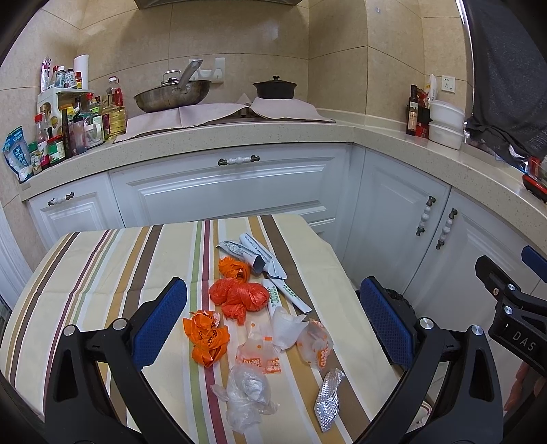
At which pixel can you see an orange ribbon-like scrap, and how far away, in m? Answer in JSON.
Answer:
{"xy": [205, 336], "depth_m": 0.221}

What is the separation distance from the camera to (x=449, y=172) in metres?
0.354

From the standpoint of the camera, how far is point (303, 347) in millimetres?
224

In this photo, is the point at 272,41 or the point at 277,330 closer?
the point at 277,330

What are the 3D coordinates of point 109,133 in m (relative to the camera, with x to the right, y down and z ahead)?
(-0.662, -0.351, 0.597)

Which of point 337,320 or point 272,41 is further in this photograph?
point 272,41

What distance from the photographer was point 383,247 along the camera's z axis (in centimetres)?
65.2

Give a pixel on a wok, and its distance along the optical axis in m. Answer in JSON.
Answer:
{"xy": [173, 95], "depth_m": 0.554}

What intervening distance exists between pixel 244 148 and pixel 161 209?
30.6 cm

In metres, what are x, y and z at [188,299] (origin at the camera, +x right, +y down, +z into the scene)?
(-0.138, 0.127, 0.304)

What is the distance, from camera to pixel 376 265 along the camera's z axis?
69.8 cm

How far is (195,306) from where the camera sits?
29.3 centimetres

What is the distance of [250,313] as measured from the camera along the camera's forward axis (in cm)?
28.9

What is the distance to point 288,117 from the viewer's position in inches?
23.60

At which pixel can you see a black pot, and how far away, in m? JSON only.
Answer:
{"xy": [275, 87], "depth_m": 0.725}

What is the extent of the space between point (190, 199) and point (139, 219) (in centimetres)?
18.3

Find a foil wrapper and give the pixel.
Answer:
(330,400)

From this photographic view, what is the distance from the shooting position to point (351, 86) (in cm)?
73.4

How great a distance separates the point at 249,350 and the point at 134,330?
186mm

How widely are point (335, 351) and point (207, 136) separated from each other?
53.9cm

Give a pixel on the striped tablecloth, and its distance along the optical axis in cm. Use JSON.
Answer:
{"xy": [103, 273], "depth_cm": 32.4}

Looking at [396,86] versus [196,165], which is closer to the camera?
[196,165]
